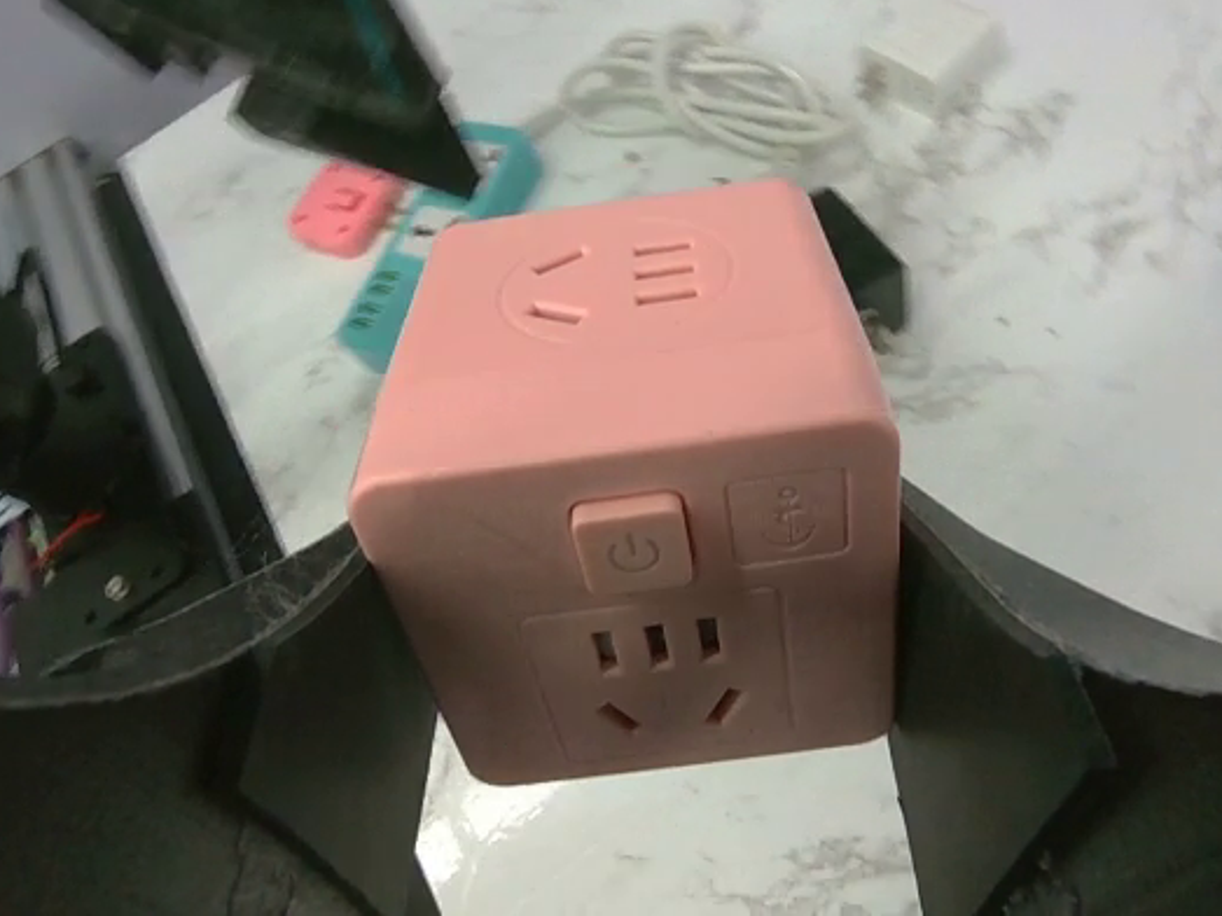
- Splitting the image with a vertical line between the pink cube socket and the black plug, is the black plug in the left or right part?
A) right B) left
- A)
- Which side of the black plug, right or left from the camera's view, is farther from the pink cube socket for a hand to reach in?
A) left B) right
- B)
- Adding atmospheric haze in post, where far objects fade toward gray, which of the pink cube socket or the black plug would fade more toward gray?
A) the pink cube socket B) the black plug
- B)
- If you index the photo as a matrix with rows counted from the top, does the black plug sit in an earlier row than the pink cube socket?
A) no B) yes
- B)
